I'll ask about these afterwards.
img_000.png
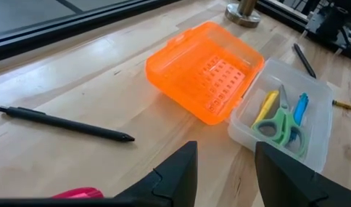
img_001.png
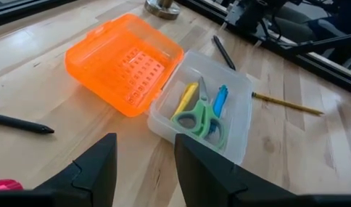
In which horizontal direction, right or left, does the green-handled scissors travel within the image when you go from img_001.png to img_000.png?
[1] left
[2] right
[2] right

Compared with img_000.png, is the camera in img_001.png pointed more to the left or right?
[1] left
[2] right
[2] right

